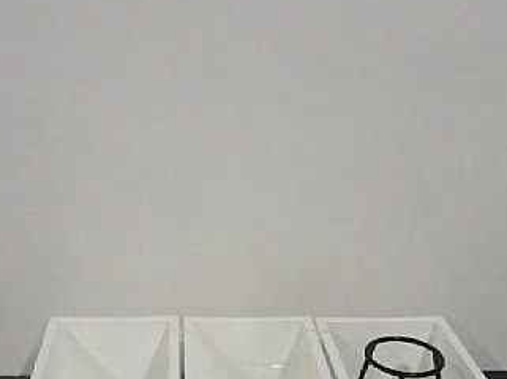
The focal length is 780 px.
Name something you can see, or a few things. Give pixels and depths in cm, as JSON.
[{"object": "black wire tripod stand", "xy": [370, 363], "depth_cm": 92.7}]
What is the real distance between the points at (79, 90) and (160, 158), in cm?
11.8
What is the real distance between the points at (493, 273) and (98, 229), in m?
0.499
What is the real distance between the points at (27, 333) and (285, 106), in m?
0.426
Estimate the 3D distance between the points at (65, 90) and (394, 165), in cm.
38.8
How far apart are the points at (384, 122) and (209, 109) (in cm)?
20.3
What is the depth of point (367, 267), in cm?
96.4
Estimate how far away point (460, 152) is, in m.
0.916
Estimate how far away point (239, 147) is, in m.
0.906
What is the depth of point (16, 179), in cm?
91.1
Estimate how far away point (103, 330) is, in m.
0.924
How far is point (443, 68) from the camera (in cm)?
87.9
